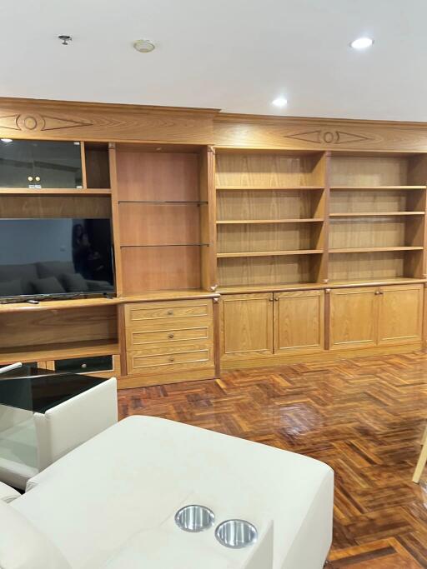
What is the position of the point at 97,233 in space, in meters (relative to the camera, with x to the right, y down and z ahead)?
(-0.96, -0.42, 3.48)

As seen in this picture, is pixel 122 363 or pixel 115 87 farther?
pixel 122 363

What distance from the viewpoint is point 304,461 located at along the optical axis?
5.38 ft

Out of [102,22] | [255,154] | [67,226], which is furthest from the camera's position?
[255,154]

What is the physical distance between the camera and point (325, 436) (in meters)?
2.63

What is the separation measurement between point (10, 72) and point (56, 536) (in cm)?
257

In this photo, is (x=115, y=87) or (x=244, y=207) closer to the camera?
(x=115, y=87)

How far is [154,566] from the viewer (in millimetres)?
880

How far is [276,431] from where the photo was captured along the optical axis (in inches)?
106

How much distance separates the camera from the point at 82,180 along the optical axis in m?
3.32

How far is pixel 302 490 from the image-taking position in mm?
1456

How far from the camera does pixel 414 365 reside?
13.1 ft

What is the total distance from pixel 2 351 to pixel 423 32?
12.0 feet

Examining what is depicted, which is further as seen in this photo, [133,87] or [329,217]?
[329,217]

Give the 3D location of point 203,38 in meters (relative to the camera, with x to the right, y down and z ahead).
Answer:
(-0.05, -1.29, 2.20)

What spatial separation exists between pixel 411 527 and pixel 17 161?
337 cm

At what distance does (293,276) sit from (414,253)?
52.7 inches

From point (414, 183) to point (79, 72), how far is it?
3494mm

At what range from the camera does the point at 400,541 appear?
173 cm

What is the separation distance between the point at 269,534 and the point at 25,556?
1.85 ft

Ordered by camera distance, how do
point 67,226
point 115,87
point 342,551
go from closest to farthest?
point 342,551
point 115,87
point 67,226

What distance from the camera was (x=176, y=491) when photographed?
1.39 metres

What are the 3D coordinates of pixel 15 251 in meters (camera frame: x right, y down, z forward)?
(-1.56, -0.26, 3.31)
